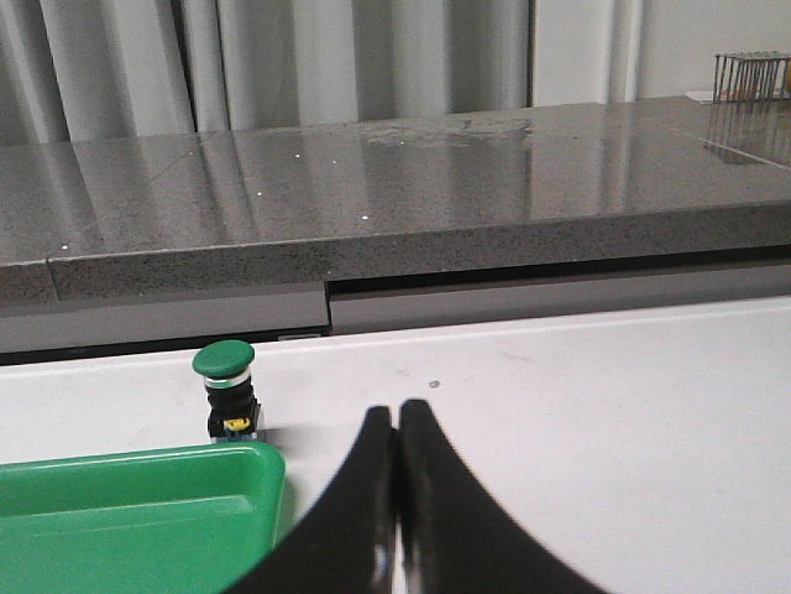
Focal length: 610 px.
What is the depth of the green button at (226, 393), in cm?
39.2
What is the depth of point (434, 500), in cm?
7.9
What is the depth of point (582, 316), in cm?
56.8
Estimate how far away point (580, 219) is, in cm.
52.2
